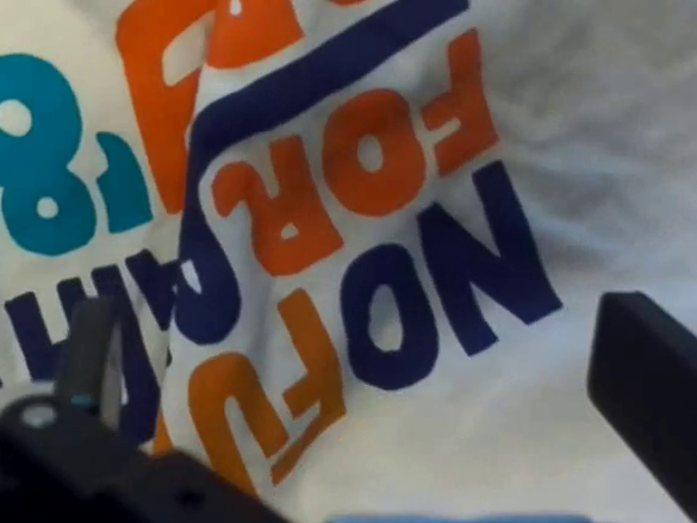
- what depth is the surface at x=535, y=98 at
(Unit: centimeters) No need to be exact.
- 25 cm
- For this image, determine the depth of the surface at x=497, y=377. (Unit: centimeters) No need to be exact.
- 26 cm
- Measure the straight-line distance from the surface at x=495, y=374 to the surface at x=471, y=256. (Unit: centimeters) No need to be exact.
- 3 cm
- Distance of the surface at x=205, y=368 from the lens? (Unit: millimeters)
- 228 mm
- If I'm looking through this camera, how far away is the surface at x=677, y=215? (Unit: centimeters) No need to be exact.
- 26 cm
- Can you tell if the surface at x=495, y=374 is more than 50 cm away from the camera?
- no
